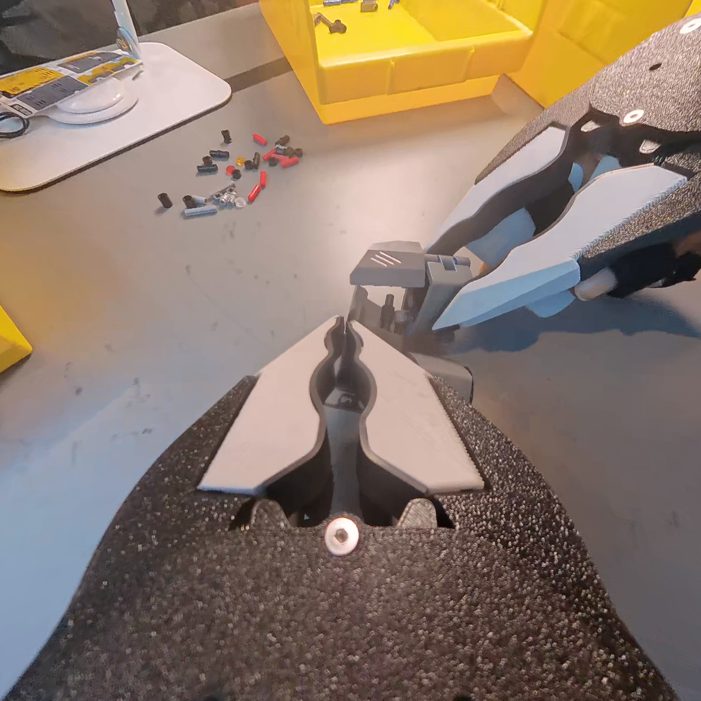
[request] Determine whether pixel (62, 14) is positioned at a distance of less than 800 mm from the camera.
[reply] No
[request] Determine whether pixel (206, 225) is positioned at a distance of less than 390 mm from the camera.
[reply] Yes
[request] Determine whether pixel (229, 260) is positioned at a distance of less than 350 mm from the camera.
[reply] Yes
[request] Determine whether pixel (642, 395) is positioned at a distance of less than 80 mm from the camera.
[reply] No
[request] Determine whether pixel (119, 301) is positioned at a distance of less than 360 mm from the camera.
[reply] Yes
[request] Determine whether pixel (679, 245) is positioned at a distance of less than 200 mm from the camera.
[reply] Yes
